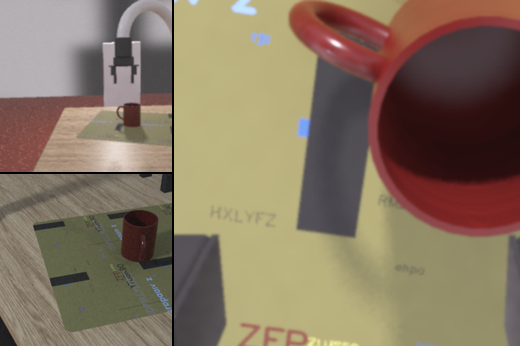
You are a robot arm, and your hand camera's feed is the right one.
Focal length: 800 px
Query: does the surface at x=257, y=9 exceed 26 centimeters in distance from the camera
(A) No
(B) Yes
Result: (B) Yes
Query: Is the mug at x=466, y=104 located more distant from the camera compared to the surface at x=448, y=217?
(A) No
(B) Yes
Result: (B) Yes
